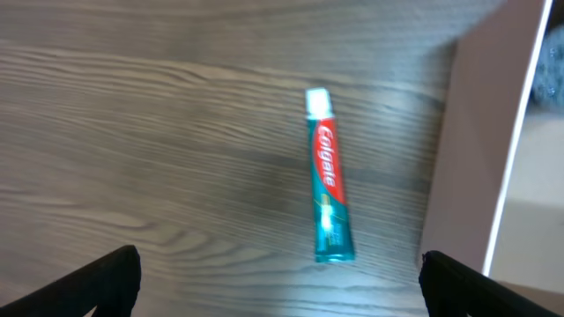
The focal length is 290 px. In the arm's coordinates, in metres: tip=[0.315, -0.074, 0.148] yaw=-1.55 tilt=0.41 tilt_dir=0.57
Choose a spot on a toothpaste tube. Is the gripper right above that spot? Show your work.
Toothpaste tube: at (333, 237)
Spot straight below the gripper: (320, 183)
Gap right in the picture: about 0.012 m
Gap up in the picture: about -0.044 m
Picture right, in the arm's axes = (cos(yaw), sin(yaw)) = (cos(-1.55), sin(-1.55)) = (0.021, -1.000)
Picture up, in the arm's axes = (-sin(yaw), cos(yaw)) = (1.000, 0.021)
Move = gap right * picture right + gap up * picture up = 0.012 * (0.021, -1.000) + (-0.044) * (1.000, 0.021) = (-0.044, -0.013) m
Target = tip + move = (0.315, -0.074) + (-0.044, -0.013) = (0.271, -0.087) m
Length of the move = sqrt((-0.044)^2 + (-0.013)^2) = 0.046 m
Lined up (within 0.02 m)? 0.046 >= 0.02, so no
